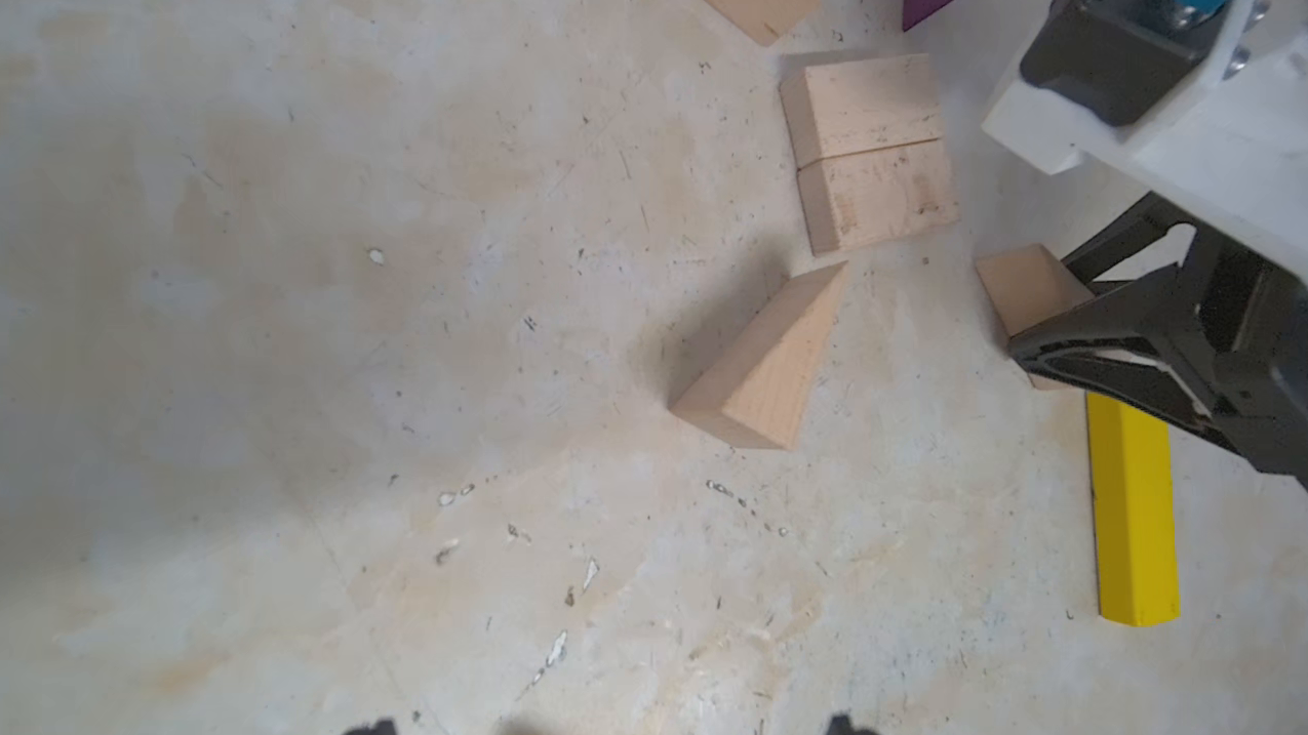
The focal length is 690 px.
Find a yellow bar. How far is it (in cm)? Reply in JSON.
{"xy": [1124, 437], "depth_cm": 27.7}
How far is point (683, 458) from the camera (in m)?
0.214
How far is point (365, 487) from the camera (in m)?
0.177
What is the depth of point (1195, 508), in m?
0.317
